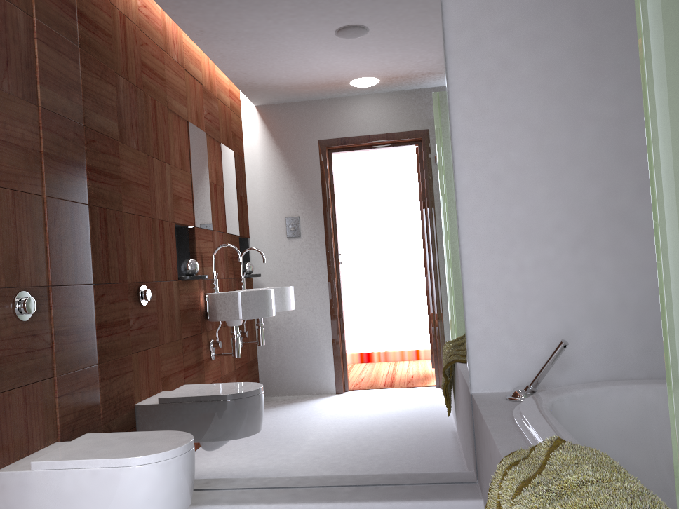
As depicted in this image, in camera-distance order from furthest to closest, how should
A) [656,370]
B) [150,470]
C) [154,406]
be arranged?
[154,406] > [656,370] > [150,470]

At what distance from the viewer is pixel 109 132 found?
2.47m

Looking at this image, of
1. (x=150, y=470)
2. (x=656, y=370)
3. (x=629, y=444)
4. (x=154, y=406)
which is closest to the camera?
(x=150, y=470)

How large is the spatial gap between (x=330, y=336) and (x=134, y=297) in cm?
79

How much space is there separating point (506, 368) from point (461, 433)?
290mm

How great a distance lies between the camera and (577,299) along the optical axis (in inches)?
89.1

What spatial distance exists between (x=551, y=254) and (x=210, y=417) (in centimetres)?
143

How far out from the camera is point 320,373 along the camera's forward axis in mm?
2345

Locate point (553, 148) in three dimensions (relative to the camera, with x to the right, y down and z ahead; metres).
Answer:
(0.78, -0.39, 2.29)

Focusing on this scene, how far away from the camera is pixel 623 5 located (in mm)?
2272

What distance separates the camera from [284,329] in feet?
7.76

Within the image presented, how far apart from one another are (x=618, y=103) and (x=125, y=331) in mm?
2042

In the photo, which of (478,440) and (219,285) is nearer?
(478,440)

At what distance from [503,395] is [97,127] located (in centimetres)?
187

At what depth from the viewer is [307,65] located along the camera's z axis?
7.81 feet

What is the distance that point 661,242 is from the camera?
1.74 feet

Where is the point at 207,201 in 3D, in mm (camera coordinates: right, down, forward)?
(-514, -206, 2414)

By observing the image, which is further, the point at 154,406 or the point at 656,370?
the point at 154,406

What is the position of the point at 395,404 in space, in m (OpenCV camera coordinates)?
(0.21, 0.56, 2.31)

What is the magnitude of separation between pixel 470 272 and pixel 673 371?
1793mm

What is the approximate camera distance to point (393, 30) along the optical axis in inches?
92.3

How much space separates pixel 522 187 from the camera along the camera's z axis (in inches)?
90.4

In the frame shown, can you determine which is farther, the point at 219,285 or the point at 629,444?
the point at 219,285
